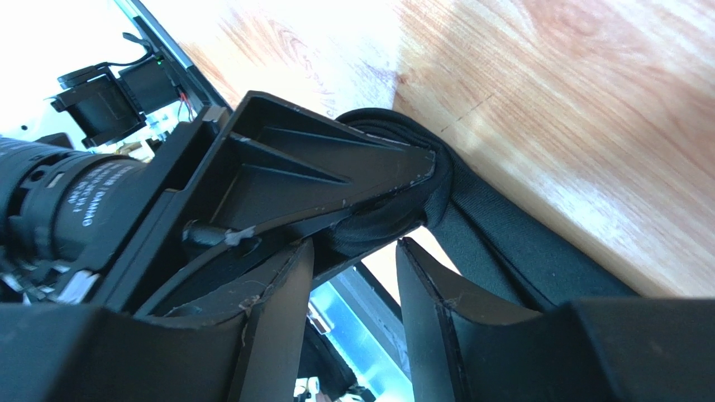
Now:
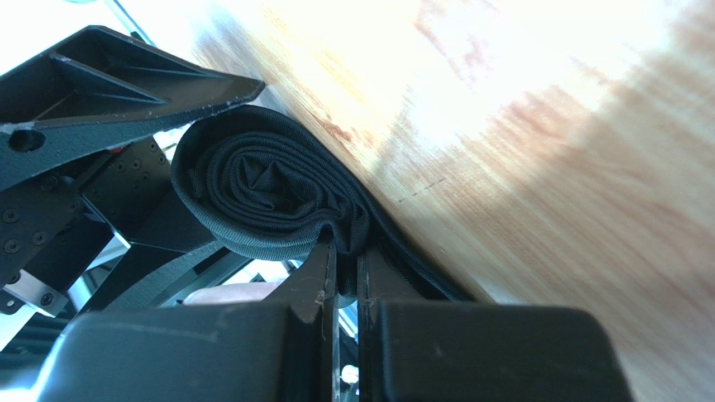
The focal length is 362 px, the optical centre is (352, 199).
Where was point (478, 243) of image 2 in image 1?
[511, 147]
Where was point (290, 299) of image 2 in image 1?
on the gripper
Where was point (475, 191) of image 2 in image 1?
[518, 98]
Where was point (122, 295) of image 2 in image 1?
hidden
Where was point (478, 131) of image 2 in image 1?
[532, 44]
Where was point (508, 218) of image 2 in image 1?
[543, 114]
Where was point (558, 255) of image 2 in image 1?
[578, 133]
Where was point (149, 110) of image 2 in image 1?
moved
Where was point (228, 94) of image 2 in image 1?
moved
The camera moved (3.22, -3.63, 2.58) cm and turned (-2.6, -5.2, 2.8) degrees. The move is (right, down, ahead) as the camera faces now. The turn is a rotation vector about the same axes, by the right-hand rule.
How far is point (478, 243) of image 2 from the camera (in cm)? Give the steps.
In image 1: (511, 147)
Lens distortion: small
Without the rotation = (511, 147) rotated by (2.6, 5.2, -2.8) degrees = (550, 118)
Parallax in y = 118 - 243 = -125 px
Pixels from centre = 118 - 199 = -81 px
Depth = (focal length * move down - pixels from centre * move ahead) / parallax = (362 * (-3.63) - (-81) * 2.58) / (-125) = (-1314.06 - (-208.98)) / (-125) = -1105.08 / (-125) = 8.8 cm
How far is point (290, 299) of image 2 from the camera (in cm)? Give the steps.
In image 1: it moves with the camera, so can't triangulate
Depth: about 8.1 cm
